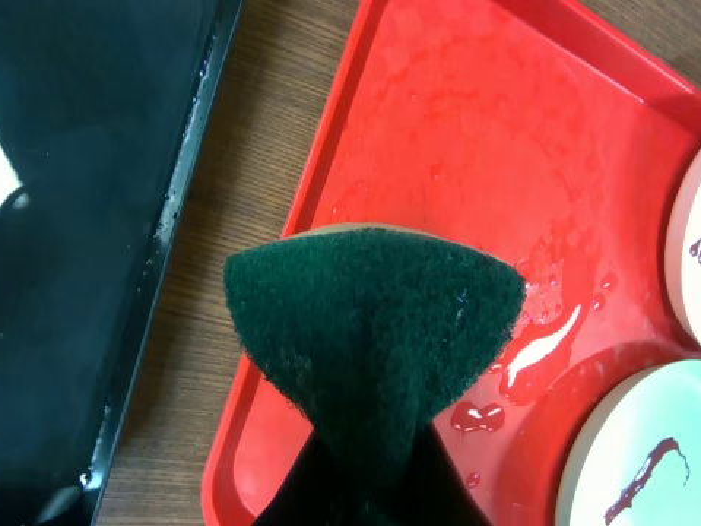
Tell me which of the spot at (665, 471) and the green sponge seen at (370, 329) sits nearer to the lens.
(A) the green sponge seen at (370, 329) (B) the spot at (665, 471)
(A) the green sponge seen at (370, 329)
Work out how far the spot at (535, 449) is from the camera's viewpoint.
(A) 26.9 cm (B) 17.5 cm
(A) 26.9 cm
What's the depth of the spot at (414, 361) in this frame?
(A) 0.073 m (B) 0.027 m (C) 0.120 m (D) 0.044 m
(A) 0.073 m
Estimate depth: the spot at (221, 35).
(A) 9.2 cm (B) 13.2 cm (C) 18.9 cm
(C) 18.9 cm
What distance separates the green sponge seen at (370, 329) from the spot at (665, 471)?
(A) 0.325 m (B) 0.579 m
(A) 0.325 m
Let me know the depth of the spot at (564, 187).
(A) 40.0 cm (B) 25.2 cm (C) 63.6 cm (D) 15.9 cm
(B) 25.2 cm
